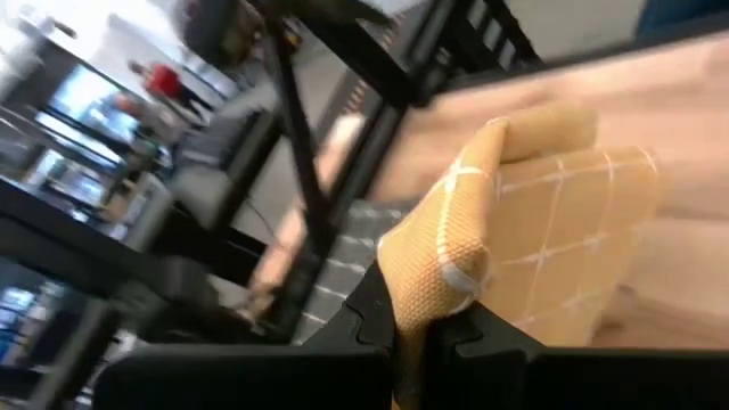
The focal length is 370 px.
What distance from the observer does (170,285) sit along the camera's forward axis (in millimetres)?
329

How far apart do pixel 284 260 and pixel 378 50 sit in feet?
1.00

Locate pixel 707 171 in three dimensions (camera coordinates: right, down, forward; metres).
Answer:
(0.199, -0.022, 0.214)

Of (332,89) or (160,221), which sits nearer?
(160,221)

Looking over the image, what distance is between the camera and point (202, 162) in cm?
89.7

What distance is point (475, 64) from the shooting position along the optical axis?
0.54m

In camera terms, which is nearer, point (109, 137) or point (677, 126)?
point (677, 126)

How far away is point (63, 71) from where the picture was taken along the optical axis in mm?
3286

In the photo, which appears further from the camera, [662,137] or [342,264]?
[342,264]

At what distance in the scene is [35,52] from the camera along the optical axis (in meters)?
3.21

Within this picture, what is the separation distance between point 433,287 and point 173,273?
0.34m

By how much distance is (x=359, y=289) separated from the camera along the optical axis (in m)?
0.08

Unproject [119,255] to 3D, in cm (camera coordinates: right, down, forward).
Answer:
(-21.6, 4.1, 31.7)

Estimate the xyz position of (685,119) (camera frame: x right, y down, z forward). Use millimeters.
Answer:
(206, -58, 237)

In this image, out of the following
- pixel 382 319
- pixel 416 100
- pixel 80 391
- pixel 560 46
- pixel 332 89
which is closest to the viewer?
pixel 382 319

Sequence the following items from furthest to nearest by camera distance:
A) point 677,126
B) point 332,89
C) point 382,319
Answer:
point 332,89 > point 677,126 > point 382,319

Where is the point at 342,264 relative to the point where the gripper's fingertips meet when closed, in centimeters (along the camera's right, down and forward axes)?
(-3.8, 4.2, 29.8)

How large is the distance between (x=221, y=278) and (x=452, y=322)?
79.5cm

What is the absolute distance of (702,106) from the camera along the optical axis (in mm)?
234

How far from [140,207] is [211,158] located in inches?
7.94

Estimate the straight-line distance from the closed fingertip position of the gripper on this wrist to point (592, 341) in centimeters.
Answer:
17.1

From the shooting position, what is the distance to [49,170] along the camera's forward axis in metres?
3.09

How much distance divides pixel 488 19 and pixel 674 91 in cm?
34.3

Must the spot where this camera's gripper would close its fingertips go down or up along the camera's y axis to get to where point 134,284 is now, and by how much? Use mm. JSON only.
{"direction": "down", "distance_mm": 46}

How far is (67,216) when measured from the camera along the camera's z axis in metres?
0.30

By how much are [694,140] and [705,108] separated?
0.93 inches

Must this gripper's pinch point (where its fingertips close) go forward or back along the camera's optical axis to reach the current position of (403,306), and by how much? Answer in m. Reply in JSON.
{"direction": "back", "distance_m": 0.037}
